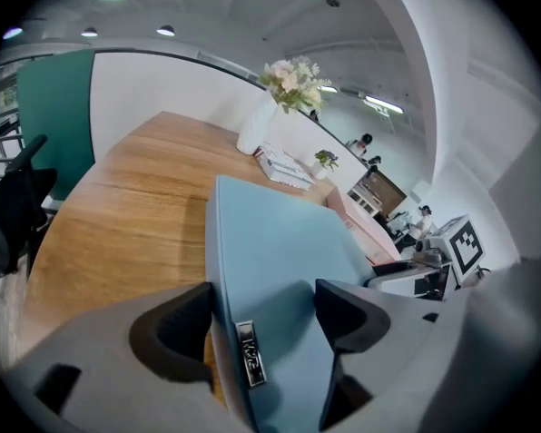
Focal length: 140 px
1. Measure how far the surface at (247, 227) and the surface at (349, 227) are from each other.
30.5 cm.
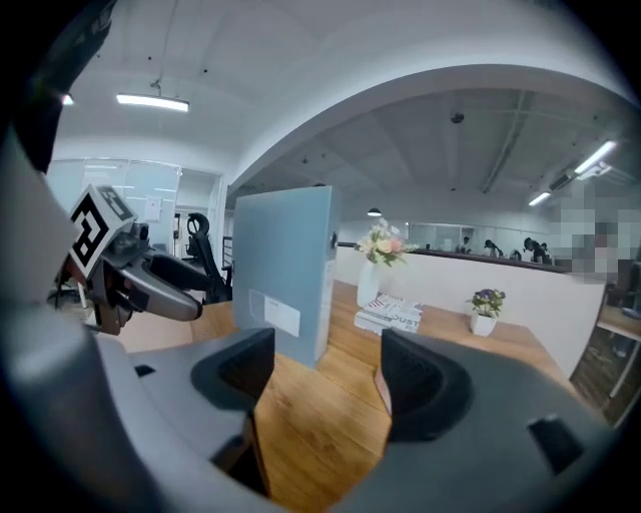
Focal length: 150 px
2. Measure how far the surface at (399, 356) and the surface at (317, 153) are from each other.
434.2 cm.
